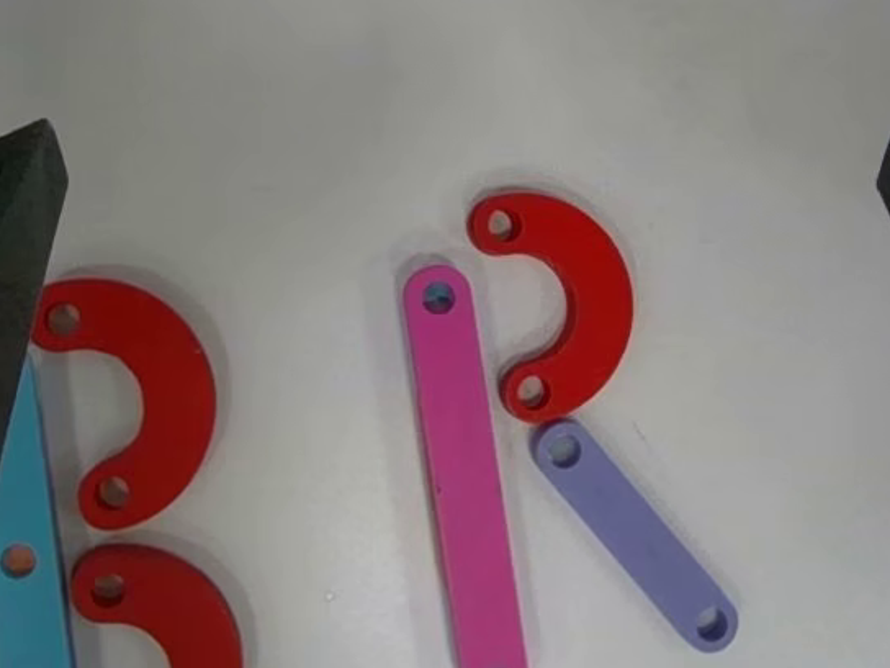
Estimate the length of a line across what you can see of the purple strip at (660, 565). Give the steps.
True span ≈ 8.9 cm
Edges: (545, 428), (727, 645)
Span in the image = √((727 - 545)² + (645 - 428)²) = 283 px
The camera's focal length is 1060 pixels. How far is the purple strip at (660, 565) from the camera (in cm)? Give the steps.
Distance from the camera = focal length × true span / span in the image = 1060 × 8.9 / 283 = 33.3 cm
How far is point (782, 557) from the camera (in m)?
0.327
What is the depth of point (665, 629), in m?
0.321
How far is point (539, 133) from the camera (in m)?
0.322
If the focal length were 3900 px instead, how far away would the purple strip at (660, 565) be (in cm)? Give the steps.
Distance from the camera = focal length × true span / span in the image = 3900 × 8.9 / 283 = 122.7 cm
